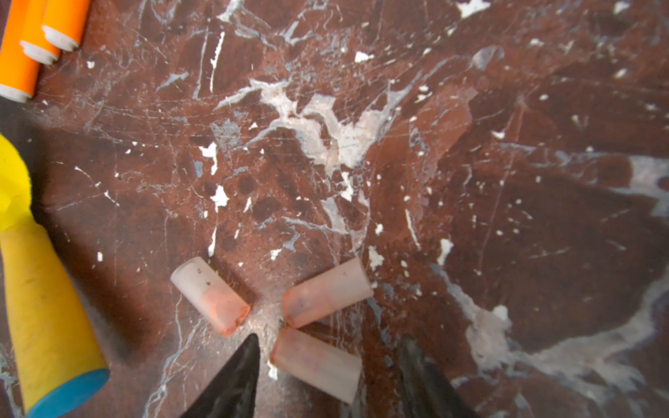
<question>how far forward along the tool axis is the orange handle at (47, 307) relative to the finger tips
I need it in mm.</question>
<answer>20mm</answer>
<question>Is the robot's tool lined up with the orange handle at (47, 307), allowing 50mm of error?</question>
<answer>no</answer>
